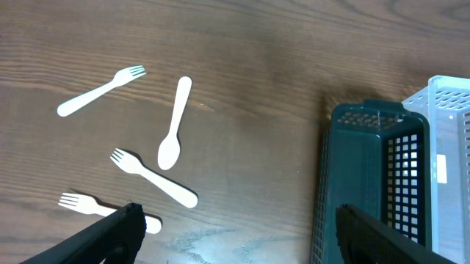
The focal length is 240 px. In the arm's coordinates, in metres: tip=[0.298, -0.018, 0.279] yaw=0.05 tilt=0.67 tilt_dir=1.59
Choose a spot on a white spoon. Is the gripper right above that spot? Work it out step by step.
White spoon: at (170, 147)
Going straight down, the gripper lands at: (232, 192)
Offset right in the picture ~ -0.102 m
Offset up in the picture ~ 0.071 m
Picture right, in the arm's axes = (cos(yaw), sin(yaw)) = (cos(0.05), sin(0.05)) = (0.999, 0.050)
Picture up, in the arm's axes = (-sin(yaw), cos(yaw)) = (-0.050, 0.999)
Move = offset right * picture right + offset up * picture up = -0.102 * (0.999, 0.050) + 0.071 * (-0.050, 0.999) = (-0.105, 0.066) m
New position = tip + move = (0.298, -0.018) + (-0.105, 0.066) = (0.193, 0.048) m
Distance to move = sqrt((-0.105)**2 + 0.066**2) = 0.124 m
Lined up (within 0.02 m)? 0.124 >= 0.02, so no
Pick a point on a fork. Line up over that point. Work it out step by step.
Fork: at (129, 73)
Going straight down, the gripper lands at: (232, 192)
Offset right in the picture ~ -0.181 m
Offset up in the picture ~ 0.201 m
Picture right, in the arm's axes = (cos(yaw), sin(yaw)) = (cos(0.05), sin(0.05)) = (0.999, 0.050)
Picture up, in the arm's axes = (-sin(yaw), cos(yaw)) = (-0.050, 0.999)
Move = offset right * picture right + offset up * picture up = -0.181 * (0.999, 0.050) + 0.201 * (-0.050, 0.999) = (-0.191, 0.192) m
New position = tip + move = (0.298, -0.018) + (-0.191, 0.192) = (0.107, 0.174) m
Distance to move = sqrt((-0.191)**2 + 0.192**2) = 0.271 m
Lined up to begin with (within 0.02 m)? 0.271 >= 0.02, so no
